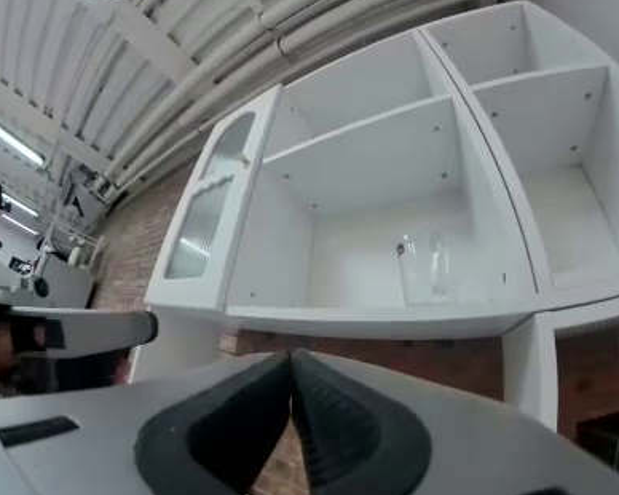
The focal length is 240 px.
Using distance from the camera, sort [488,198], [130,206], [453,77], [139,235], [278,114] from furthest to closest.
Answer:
[130,206] > [139,235] > [278,114] > [453,77] > [488,198]

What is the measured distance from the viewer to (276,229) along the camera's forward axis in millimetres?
530

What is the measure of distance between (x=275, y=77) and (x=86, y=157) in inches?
117.58

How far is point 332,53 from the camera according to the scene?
103.2cm

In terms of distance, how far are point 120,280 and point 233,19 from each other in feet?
6.999

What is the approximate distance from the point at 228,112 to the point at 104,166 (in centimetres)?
252.5

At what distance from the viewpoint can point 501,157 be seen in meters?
0.239

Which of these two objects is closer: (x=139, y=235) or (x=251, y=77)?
(x=251, y=77)

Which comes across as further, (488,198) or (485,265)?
(485,265)

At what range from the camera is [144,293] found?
4.249ft

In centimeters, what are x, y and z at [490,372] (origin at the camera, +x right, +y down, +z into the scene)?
(34.9, 24.2, 38.2)

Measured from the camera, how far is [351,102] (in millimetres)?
653

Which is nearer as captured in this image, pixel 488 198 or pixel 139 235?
pixel 488 198

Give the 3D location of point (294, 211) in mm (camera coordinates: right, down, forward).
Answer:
(-38, -90, 599)

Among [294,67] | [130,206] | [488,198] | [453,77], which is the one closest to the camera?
[488,198]

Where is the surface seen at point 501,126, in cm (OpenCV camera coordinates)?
(33.7, -20.2, 33.2)

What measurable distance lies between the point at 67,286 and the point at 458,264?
9.500 ft

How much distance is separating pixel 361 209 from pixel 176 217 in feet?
1.644

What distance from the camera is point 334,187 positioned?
550 millimetres

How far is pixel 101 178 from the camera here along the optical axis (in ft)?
7.337

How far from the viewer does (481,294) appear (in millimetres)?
397

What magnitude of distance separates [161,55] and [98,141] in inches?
75.42

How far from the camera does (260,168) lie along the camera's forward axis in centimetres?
50.3
